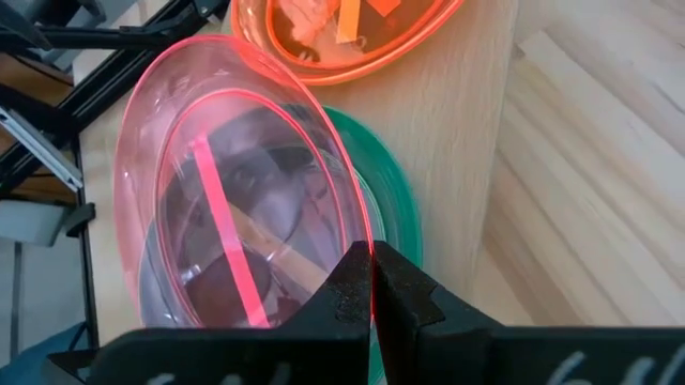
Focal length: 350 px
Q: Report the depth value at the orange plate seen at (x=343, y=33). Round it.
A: From the viewpoint of this photo, the orange plate seen at (x=343, y=33) is 0.20m away.
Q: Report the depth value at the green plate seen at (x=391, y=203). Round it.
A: From the viewpoint of this photo, the green plate seen at (x=391, y=203) is 0.15m away.
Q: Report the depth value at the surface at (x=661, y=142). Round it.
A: From the viewpoint of this photo, the surface at (x=661, y=142) is 0.25m away.
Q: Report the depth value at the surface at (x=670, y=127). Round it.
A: From the viewpoint of this photo, the surface at (x=670, y=127) is 0.25m away.
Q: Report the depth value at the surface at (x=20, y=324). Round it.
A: From the viewpoint of this photo, the surface at (x=20, y=324) is 1.75m away.
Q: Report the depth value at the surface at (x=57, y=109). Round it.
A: From the viewpoint of this photo, the surface at (x=57, y=109) is 0.54m away.
